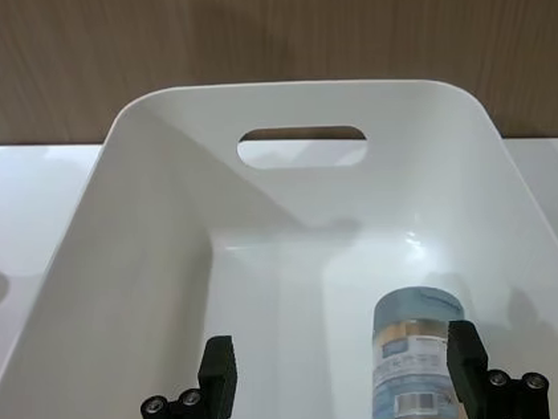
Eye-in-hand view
Question: What's the z-distance of the spot at x=387, y=381 from the camera? I need it in centimeters. Use a full sentence.
Answer: Relative to the camera, the spot at x=387, y=381 sits at a depth of 24.1 centimetres.

Question: From this vantage point, how far off is the spot at x=522, y=16? I need it in centimeters. Use a full sentence.
Answer: The spot at x=522, y=16 sits 36.2 centimetres from the camera.

Question: Find the white box. Give the pixel, then the depth in centimeters.
Answer: x=306, y=93, 29.3 centimetres

Question: Estimate the camera's range to the tape measure @ x=329, y=234. I need it in centimeters. Use a full sentence.
Answer: I can't find the tape measure in this picture.

